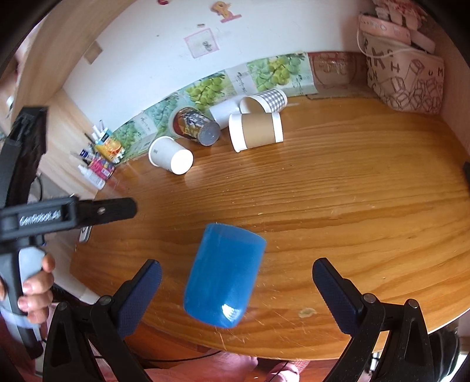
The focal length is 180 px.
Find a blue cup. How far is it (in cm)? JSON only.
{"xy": [222, 277], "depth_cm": 15.6}
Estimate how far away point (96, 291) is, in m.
0.293
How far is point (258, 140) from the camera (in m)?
0.287
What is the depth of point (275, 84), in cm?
39.6
